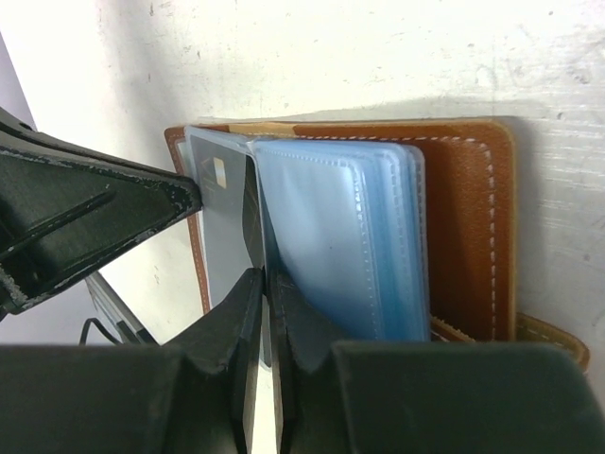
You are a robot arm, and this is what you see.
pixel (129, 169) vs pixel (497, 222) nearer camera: Pixel (497, 222)
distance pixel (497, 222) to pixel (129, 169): 0.14 m
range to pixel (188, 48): 0.15 m
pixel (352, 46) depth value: 0.10 m
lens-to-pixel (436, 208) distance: 0.09 m
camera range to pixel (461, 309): 0.09 m
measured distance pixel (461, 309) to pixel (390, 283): 0.02 m
